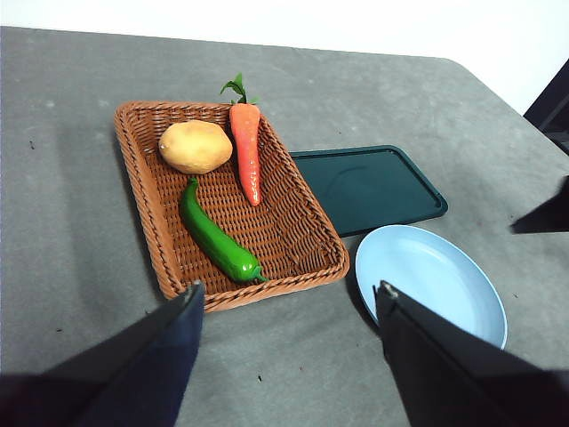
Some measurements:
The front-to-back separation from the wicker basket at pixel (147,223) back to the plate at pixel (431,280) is 15.1 cm.
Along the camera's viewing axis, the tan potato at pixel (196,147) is 46.3 cm out.
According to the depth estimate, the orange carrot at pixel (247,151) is 50.5 cm from the camera.
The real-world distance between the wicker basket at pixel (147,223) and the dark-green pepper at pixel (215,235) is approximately 6.9 cm.
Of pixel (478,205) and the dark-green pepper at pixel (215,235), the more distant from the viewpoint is pixel (478,205).
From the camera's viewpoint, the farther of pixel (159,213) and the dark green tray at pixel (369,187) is the dark green tray at pixel (369,187).
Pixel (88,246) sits 40.7 cm from the camera.
